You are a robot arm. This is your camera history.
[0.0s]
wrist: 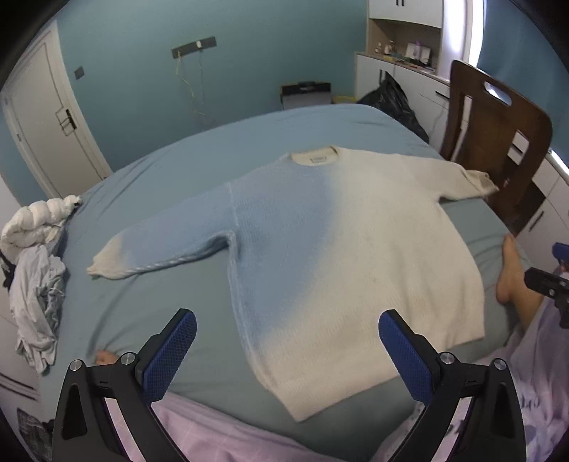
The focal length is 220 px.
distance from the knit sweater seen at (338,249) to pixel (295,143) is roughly 47.8 centimetres
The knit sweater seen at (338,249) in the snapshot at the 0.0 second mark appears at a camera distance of 47.4 centimetres.
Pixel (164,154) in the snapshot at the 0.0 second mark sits 81.5 centimetres from the camera.
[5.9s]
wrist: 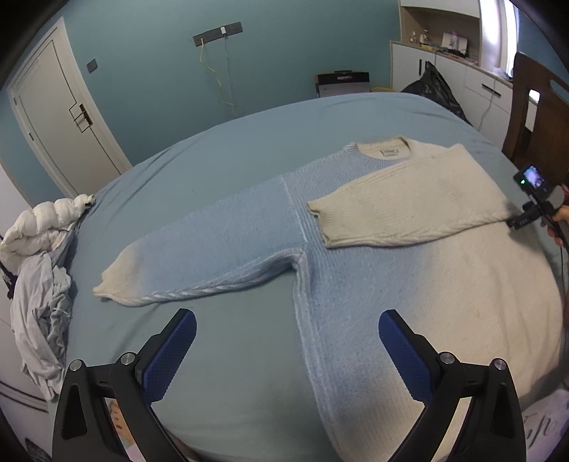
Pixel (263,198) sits 45.2 centimetres from the camera.
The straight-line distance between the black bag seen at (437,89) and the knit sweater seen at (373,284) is 142.5 centimetres.
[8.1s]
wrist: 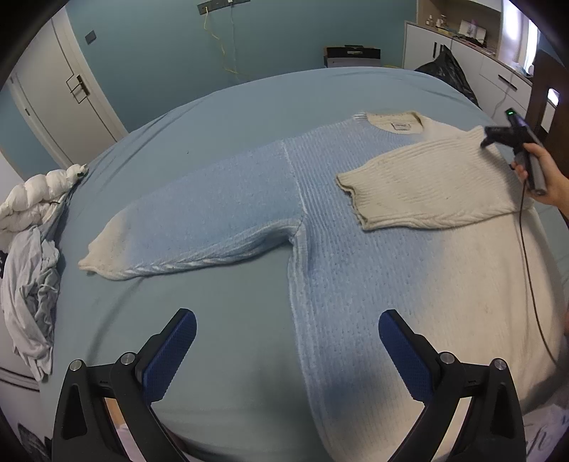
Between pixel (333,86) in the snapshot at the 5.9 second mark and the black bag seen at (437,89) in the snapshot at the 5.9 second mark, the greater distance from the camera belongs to pixel (333,86) in the snapshot at the 5.9 second mark.
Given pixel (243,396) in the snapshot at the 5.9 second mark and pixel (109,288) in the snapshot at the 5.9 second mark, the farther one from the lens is pixel (109,288) in the snapshot at the 5.9 second mark.
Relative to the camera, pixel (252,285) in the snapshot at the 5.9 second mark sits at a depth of 34.9 centimetres.
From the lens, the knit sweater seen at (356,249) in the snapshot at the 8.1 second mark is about 29.2 centimetres away.
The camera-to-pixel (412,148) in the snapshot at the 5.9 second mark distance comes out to 48.1 centimetres.
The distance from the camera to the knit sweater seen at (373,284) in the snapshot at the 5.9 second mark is 31.3 centimetres.
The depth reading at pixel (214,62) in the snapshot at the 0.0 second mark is 119.5 centimetres.
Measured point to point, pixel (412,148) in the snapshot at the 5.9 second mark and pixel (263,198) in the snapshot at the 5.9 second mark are 42.0 centimetres apart.
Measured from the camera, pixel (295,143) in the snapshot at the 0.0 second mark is 74.7 centimetres away.
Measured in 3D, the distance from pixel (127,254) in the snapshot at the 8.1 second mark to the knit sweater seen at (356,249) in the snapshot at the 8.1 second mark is 40.6 centimetres.
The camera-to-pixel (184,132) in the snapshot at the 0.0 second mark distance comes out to 157.8 centimetres.
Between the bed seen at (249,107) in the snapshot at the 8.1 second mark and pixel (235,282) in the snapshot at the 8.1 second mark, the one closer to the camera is pixel (235,282) in the snapshot at the 8.1 second mark.
